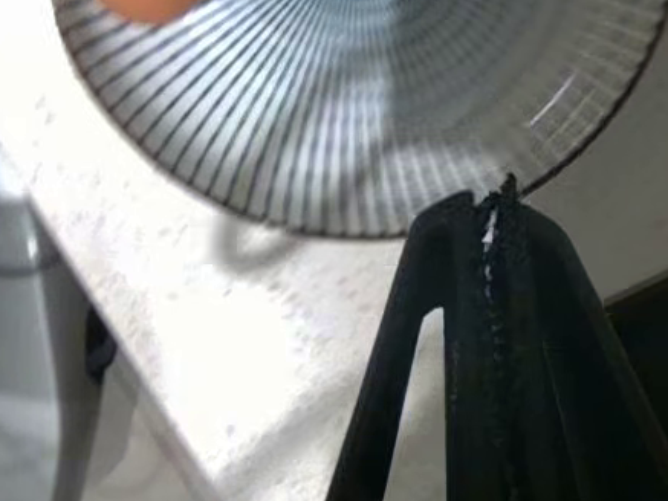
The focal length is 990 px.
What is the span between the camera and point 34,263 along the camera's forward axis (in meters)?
0.98

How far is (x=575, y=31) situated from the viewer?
0.30m

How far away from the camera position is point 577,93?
0.30m

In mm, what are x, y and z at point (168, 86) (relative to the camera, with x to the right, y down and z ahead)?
(-49, -48, 296)

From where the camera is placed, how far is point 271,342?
0.35 metres

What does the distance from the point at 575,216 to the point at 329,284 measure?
0.09 meters

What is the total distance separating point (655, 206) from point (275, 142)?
0.445ft

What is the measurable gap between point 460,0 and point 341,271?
98 mm

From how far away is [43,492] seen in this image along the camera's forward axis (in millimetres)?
1011

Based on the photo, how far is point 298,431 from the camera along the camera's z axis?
1.163ft

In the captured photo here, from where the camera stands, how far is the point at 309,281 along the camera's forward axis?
1.116 feet

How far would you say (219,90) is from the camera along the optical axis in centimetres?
30.3

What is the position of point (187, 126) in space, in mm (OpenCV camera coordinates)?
(-44, -37, 300)

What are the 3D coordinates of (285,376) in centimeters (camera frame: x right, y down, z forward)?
(-1.7, 4.5, 35.0)

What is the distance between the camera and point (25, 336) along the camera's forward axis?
99.1 cm

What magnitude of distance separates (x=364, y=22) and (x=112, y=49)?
0.252 feet
